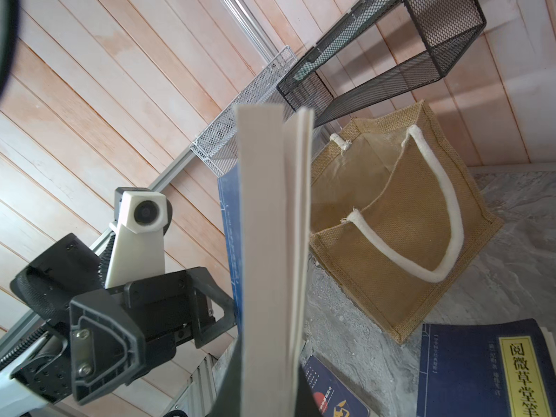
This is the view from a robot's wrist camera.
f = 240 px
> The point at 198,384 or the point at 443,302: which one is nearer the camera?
the point at 443,302
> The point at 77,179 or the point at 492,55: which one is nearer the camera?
the point at 492,55
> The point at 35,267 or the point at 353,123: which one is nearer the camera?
the point at 35,267
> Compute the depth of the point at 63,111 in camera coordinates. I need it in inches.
approximately 20.8 inches
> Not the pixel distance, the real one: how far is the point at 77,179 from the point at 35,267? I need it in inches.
approximately 18.1 inches
